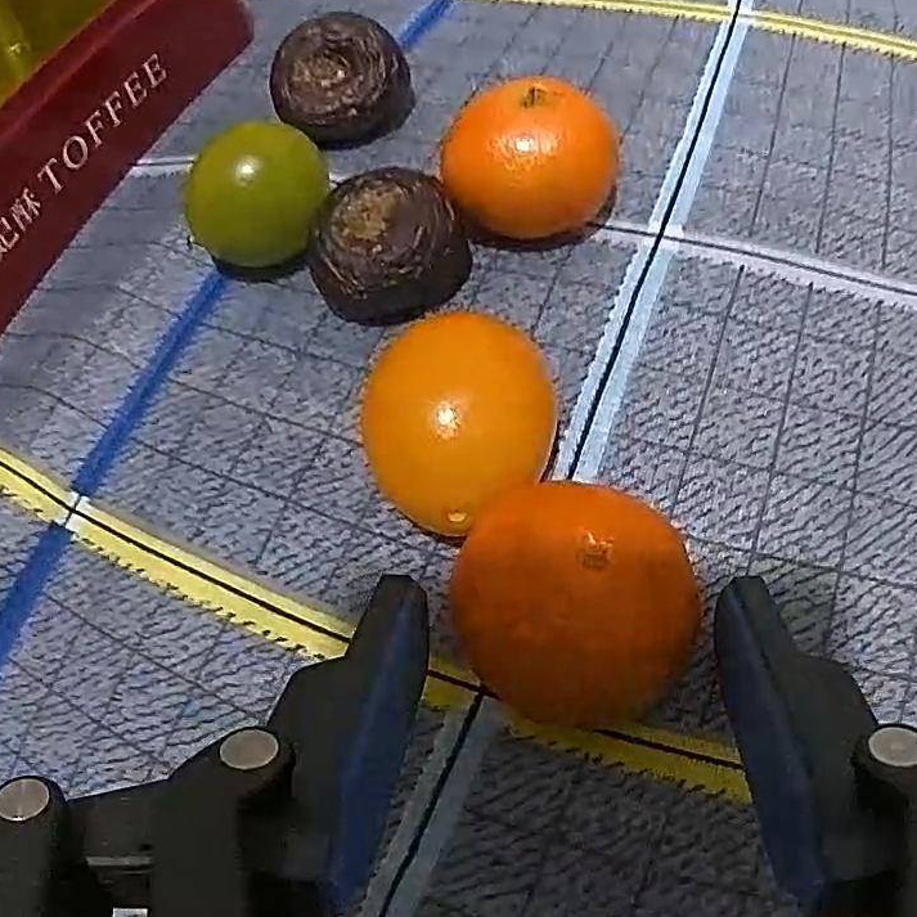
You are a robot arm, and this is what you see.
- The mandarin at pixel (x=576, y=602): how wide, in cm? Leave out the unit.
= 3.7
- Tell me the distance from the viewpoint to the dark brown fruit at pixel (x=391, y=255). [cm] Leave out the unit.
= 16.1
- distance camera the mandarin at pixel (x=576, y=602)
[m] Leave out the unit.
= 0.105
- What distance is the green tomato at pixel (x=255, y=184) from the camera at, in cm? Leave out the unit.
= 16.5
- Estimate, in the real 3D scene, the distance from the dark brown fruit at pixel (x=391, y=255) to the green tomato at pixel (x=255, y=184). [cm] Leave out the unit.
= 3.9
